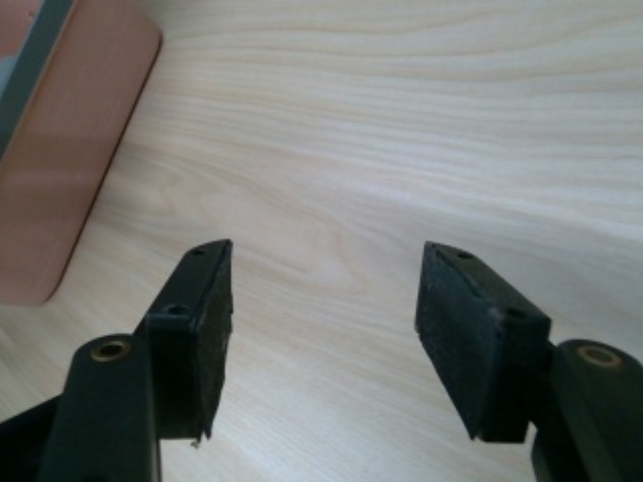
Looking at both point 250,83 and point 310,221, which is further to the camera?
point 250,83

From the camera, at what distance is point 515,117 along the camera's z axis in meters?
0.191

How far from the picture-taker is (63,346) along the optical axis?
29.2 cm

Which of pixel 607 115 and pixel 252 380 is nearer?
pixel 607 115

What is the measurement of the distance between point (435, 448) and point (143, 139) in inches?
10.82

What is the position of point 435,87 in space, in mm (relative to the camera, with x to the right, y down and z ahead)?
(53, -73, 212)

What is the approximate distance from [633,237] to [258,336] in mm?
160

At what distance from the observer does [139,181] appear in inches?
11.86

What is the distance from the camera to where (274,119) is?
0.256m

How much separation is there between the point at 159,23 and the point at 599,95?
31.8cm

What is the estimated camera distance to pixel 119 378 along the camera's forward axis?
0.198 ft

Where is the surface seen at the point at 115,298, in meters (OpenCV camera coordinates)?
(-0.138, 0.038, 0.280)

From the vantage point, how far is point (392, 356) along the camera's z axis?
0.613 feet

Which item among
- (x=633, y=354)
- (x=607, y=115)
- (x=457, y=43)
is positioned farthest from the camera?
(x=457, y=43)

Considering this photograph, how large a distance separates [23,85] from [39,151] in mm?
42

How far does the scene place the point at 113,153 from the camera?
1.064 feet

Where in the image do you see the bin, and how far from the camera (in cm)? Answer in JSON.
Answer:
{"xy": [39, 171], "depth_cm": 27.5}

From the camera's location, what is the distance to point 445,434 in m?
0.169
